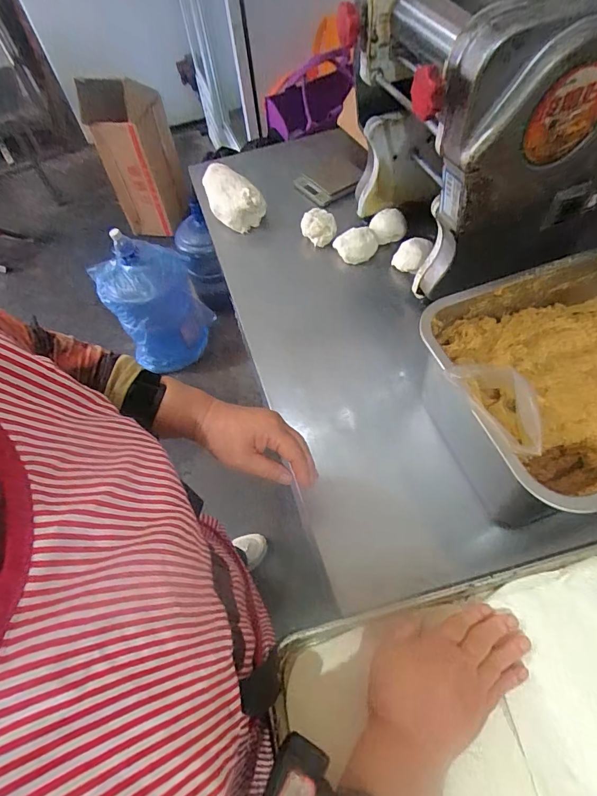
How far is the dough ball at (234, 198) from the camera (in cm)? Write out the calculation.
Edge pixels: (203, 175), (264, 217)
Physical span: about 14.8 cm
Apparent span = sqrt((264 - 203)^2 + (217 - 175)^2) = 74 px
Focal length: about 420 px
Depth = focal length * physical span / apparent span = 420 * 14.8 / 74 = 84.0 cm
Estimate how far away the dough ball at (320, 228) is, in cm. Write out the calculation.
Edge pixels: (317, 207), (317, 248)
Physical span: about 7.5 cm
Apparent span = 248 - 207 = 41 px
Depth = focal length * physical span / apparent span = 420 * 7.5 / 41 = 76.8 cm
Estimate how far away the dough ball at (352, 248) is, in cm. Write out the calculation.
Edge pixels: (339, 256), (375, 235)
Physical span: about 7.5 cm
Apparent span = sqrt((375 - 339)^2 + (256 - 235)^2) = 42 px
Depth = focal length * physical span / apparent span = 420 * 7.5 / 42 = 75.0 cm
